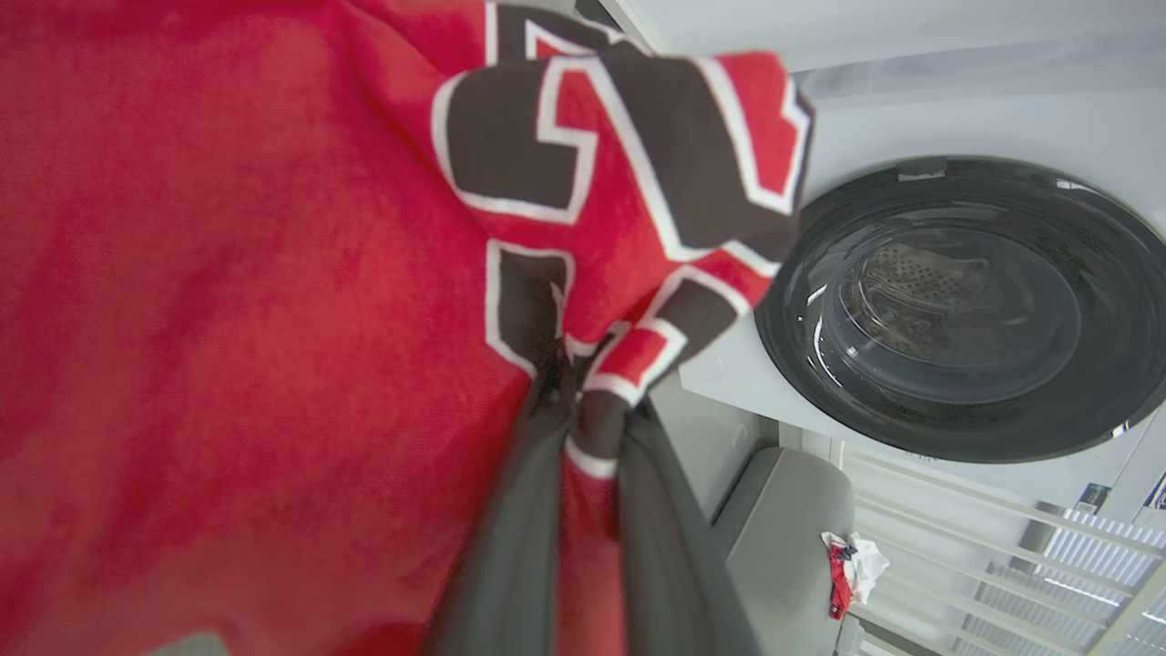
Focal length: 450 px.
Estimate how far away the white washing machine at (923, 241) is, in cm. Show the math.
True size ≈ 55.1 cm
Edges: (923, 54), (923, 459)
Size in the image = 459 - 54 = 405 px
Distance = focal length × true size / size in the image = 450 × 55.1 / 405 = 61.2 cm
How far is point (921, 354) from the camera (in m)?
0.619
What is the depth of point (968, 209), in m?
0.504
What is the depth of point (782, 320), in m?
0.672
